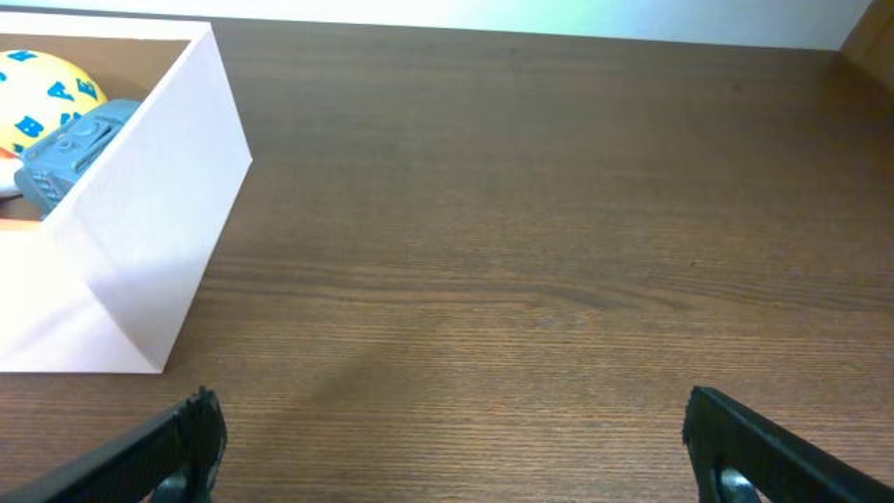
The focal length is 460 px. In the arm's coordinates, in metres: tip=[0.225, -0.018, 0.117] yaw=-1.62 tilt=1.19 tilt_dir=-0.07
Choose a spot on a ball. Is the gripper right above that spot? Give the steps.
Ball: pixel (34, 91)
Spot straight below the gripper: below the image
Offset right in the image ≈ -0.230 m
Offset up in the image ≈ 0.197 m
Image right, in the arm's axes = (cos(yaw), sin(yaw)) = (cos(-1.62), sin(-1.62)) = (-0.049, -0.999)
Image up, in the arm's axes = (-sin(yaw), cos(yaw)) = (0.999, -0.049)
Move = offset right · image right + offset up · image up = -0.230 · (-0.049, -0.999) + 0.197 · (0.999, -0.049) = (0.208, 0.220) m
New position = tip + move = (0.225, -0.018) + (0.208, 0.220) = (0.433, 0.202) m
Length of the move = √(0.208² + 0.220²) = 0.303 m
Lined up (within 0.02 m)? 0.303 ≥ 0.02, so no
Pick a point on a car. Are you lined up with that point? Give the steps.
Car: pixel (70, 147)
Spot straight below the gripper: below the image
Offset right in the image ≈ -0.196 m
Offset up in the image ≈ 0.161 m
Image right, in the arm's axes = (cos(yaw), sin(yaw)) = (cos(-1.62), sin(-1.62)) = (-0.049, -0.999)
Image up, in the arm's axes = (-sin(yaw), cos(yaw)) = (0.999, -0.049)
Move = offset right · image right + offset up · image up = -0.196 · (-0.049, -0.999) + 0.161 · (0.999, -0.049) = (0.170, 0.188) m
New position = tip + move = (0.225, -0.018) + (0.170, 0.188) = (0.395, 0.170) m
Length of the move = √(0.170² + 0.188²) = 0.253 m
Lined up (within 0.02 m)? 0.253 ≥ 0.02, so no
